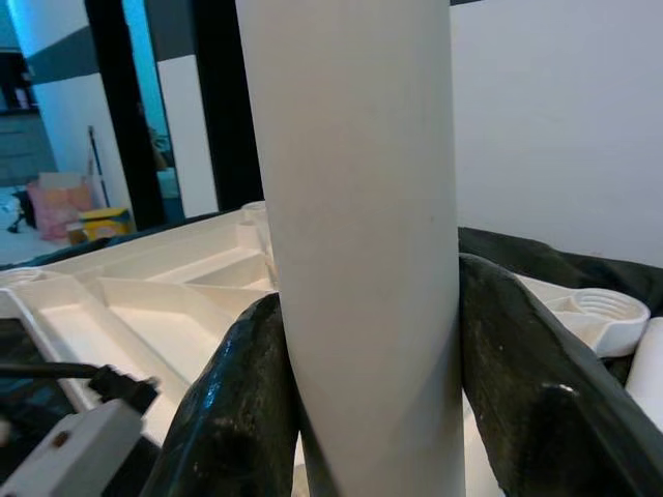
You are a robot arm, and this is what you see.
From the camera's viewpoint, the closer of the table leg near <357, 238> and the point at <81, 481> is the table leg near <357, 238>.
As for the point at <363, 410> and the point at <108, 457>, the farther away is the point at <108, 457>.
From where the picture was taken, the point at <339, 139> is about 6.2 cm away.
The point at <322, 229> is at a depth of 6.6 cm.
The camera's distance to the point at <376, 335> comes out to 6.8 cm.
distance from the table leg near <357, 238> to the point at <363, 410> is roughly 2.9 cm
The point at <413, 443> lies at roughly 7.4 cm from the camera.
